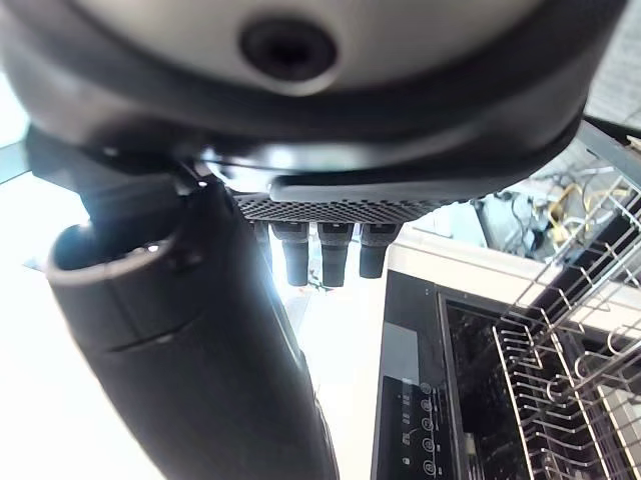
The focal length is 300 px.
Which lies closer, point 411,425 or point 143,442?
point 143,442

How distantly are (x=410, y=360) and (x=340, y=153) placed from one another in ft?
1.332

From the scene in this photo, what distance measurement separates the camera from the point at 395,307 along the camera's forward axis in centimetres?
46.8

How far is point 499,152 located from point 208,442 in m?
0.081

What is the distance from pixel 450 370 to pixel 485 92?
1.437 ft

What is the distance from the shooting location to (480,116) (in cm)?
5.1

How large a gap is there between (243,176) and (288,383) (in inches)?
1.89

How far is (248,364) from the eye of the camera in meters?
0.063

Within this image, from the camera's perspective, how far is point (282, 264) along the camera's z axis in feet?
0.531

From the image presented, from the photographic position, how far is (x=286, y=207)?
0.281 feet

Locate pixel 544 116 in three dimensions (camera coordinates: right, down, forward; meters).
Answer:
(0.039, -0.024, 0.053)

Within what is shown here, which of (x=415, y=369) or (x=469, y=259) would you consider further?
(x=469, y=259)

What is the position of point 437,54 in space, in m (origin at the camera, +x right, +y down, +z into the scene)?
(0.017, -0.029, 0.045)

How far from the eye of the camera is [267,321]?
0.218 ft

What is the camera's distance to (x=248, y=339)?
63 millimetres

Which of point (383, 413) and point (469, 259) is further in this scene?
point (469, 259)

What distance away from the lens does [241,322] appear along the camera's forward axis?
62 mm

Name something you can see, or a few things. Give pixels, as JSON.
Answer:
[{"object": "wire basket", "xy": [572, 329]}]
